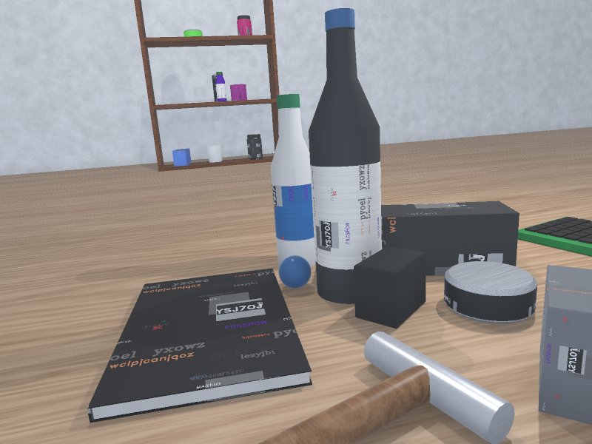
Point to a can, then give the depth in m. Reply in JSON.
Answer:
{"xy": [490, 291], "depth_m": 0.384}

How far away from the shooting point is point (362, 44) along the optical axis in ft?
8.628

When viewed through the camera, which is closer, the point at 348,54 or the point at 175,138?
the point at 348,54

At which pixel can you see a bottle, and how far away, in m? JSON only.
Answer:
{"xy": [292, 185], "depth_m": 0.544}

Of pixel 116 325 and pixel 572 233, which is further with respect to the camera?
pixel 572 233

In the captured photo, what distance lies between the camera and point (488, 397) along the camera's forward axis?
25.4cm

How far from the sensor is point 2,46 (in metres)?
2.194

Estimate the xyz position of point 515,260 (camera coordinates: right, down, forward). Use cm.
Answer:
(26.3, 4.6, 49.7)

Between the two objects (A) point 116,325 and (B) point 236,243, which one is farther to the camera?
(B) point 236,243

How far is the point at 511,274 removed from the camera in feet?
1.358

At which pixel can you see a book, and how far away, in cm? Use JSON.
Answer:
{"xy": [202, 346], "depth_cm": 36.1}

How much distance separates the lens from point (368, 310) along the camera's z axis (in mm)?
408

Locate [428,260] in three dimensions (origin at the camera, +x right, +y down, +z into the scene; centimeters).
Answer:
(16.3, 4.8, 51.1)

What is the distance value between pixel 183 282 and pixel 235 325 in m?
0.146

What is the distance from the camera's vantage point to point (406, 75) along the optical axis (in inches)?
107.91

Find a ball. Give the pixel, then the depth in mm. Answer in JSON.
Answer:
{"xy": [294, 271], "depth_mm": 483}

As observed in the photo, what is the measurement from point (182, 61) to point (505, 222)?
2321 millimetres

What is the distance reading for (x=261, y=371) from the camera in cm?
32.0

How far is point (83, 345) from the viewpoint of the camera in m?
0.403

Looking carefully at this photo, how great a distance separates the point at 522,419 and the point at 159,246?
1.964 feet

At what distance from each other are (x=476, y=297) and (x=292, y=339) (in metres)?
0.177
